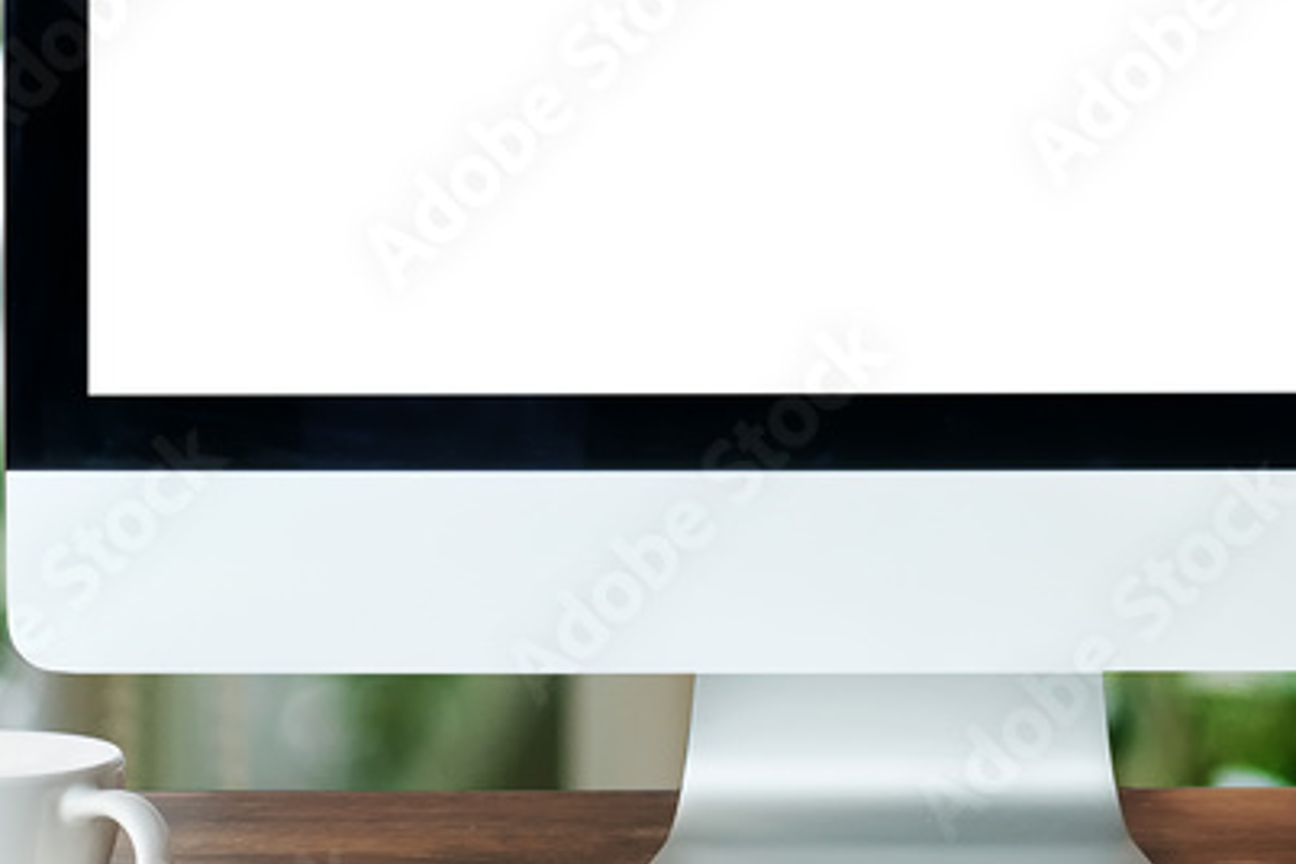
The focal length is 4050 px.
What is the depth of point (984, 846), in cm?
122.6
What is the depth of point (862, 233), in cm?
120.2
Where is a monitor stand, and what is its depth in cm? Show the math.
Pixel: (897, 797)
Opposite edges: (678, 797), (1117, 791)
Apparent span = √((1117 − 678)² + (797 − 791)²) = 439 px
True span ≈ 13.4 cm
Distance = focal length × true span ÷ apparent span = 4050 × 13.4 ÷ 439 = 123.6 cm
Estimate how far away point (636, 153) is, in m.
1.20
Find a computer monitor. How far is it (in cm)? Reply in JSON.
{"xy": [894, 66], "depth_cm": 120.5}
